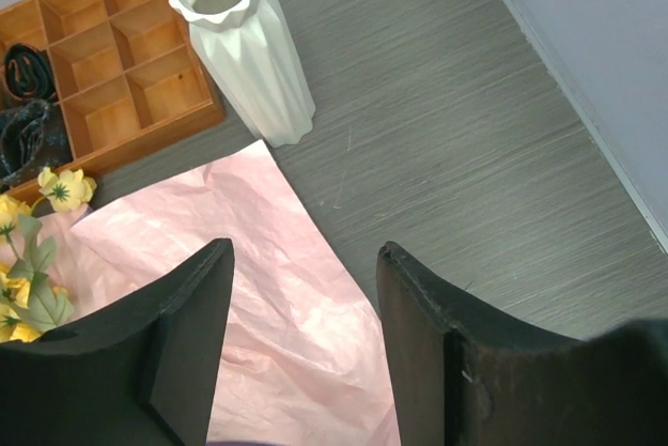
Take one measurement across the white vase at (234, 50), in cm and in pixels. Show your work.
Real size ~ 7.2 cm
Endpoints: (206, 65), (285, 23)
Size in the image = sqrt((285 - 206)**2 + (65 - 23)**2) = 89 px
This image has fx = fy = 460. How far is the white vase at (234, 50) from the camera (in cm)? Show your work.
Distance = focal length * real size / size in the image = 460 * 7.2 / 89 = 37.2 cm
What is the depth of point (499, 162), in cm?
50.1
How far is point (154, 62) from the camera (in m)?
0.55
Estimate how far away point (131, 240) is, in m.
0.44
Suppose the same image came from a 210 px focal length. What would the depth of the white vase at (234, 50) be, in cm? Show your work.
Distance = focal length * real size / size in the image = 210 * 7.2 / 89 = 17.0 cm
